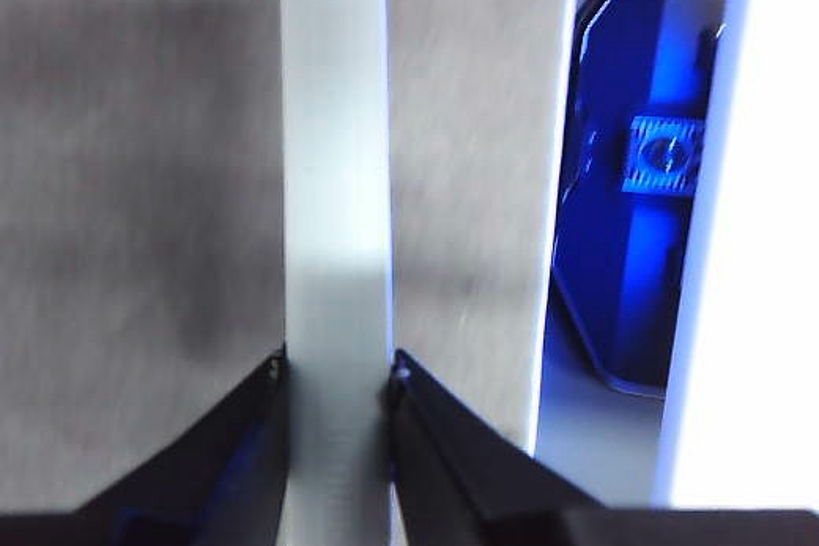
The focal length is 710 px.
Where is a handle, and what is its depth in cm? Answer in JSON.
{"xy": [336, 167], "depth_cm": 11.6}
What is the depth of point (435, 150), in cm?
22.1
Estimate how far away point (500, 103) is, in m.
0.216
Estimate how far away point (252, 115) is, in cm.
23.2
